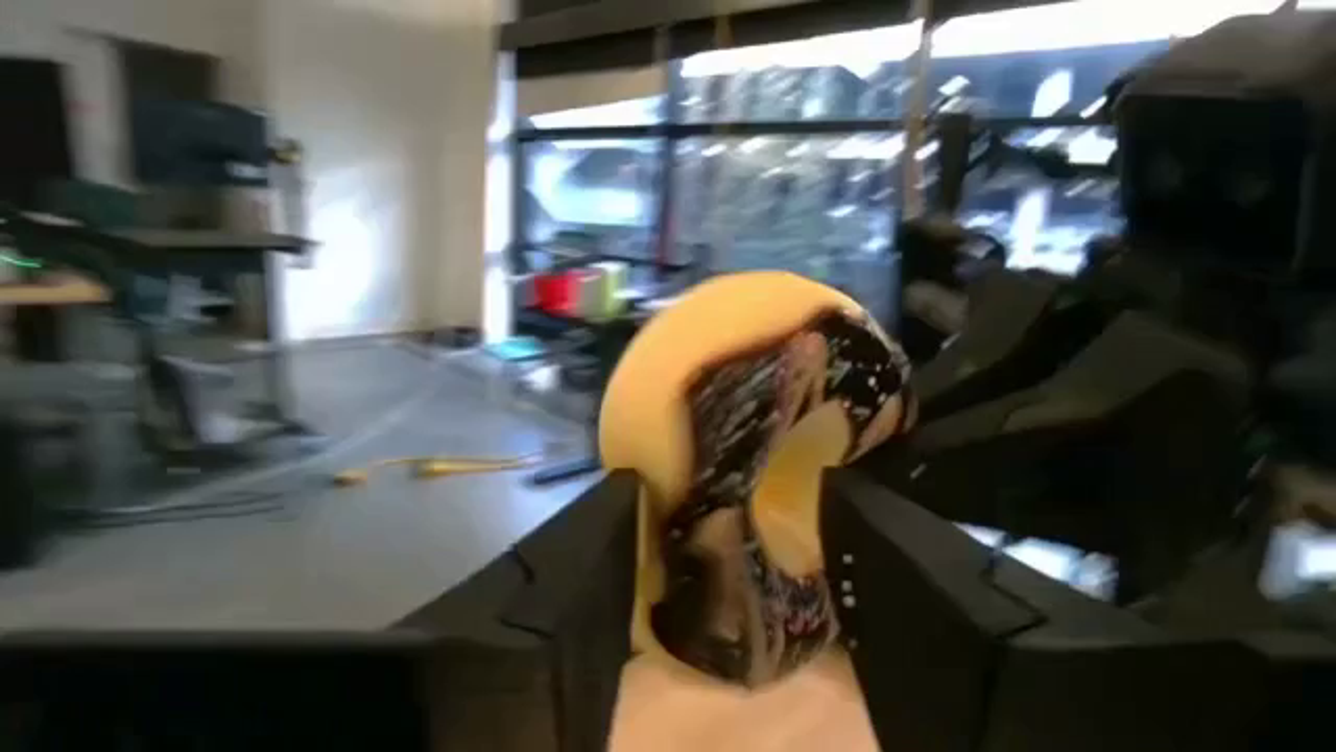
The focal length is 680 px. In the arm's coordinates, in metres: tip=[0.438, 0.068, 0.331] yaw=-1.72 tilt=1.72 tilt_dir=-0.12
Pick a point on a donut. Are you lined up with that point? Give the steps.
Donut: at (752, 462)
Spot straight below the gripper: (736, 499)
Error right in the picture ≈ 0.002 m
Error up in the picture ≈ 0.004 m
Picture right, in the arm's axes = (cos(yaw), sin(yaw)) = (cos(-1.72), sin(-1.72)) = (-0.149, -0.989)
Picture up, in the arm's axes = (-sin(yaw), cos(yaw)) = (0.989, -0.149)
Move = error right · picture right + error up · picture up = 0.002 · (-0.149, -0.989) + 0.004 · (0.989, -0.149) = (0.004, -0.003) m
Goal = tip + move = (0.438, 0.068) + (0.004, -0.003) = (0.442, 0.065) m
Distance to move = √(0.004² + (-0.003)²) = 0.005 m
Lined up (within 0.02 m)? 0.005 < 0.02, so yes
